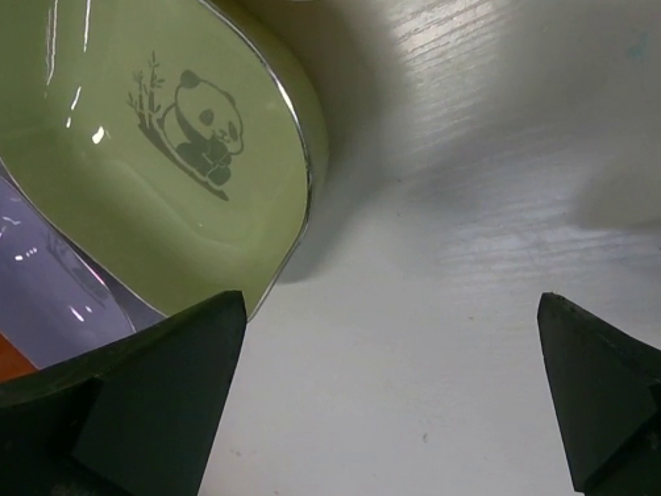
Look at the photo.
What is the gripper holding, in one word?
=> Nothing
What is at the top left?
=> It is a shiny green dish.
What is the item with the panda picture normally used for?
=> Holding or serving food
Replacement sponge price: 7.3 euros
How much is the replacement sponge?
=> The replacement sponge costs 7.3 euros.
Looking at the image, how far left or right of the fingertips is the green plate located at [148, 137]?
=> Maybe 0.109 m to the left.
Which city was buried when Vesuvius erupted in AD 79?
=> Pompeii was buried by the eruption of Vesuvius in AD 79.
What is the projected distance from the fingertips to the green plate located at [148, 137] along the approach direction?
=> Roughly 0.096 m.
